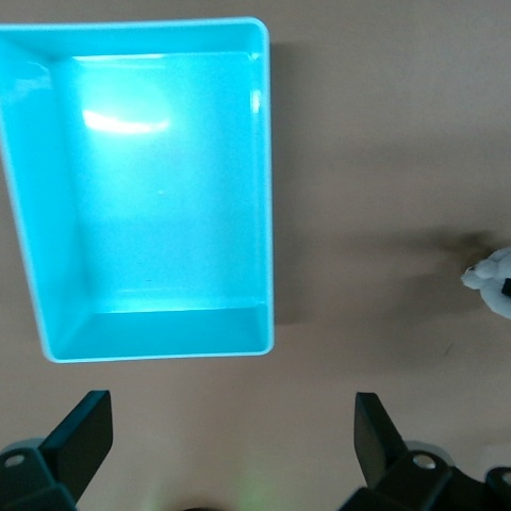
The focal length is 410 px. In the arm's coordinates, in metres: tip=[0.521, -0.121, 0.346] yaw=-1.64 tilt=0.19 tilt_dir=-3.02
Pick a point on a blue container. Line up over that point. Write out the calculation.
Blue container: at (133, 125)
Going straight down, the gripper lands at: (238, 232)
Error right in the picture ~ -0.112 m
Error up in the picture ~ 0.127 m
Picture right, in the arm's axes = (cos(yaw), sin(yaw)) = (cos(-1.64), sin(-1.64)) = (-0.069, -0.998)
Picture up, in the arm's axes = (-sin(yaw), cos(yaw)) = (0.998, -0.069)
Move = error right * picture right + error up * picture up = -0.112 * (-0.069, -0.998) + 0.127 * (0.998, -0.069) = (0.134, 0.103) m
Goal = tip + move = (0.521, -0.121) + (0.134, 0.103) = (0.655, -0.018) m
Length of the move = sqrt(0.134**2 + 0.103**2) = 0.169 m
Lined up before the move (within 0.02 m)? 0.169 >= 0.02, so no
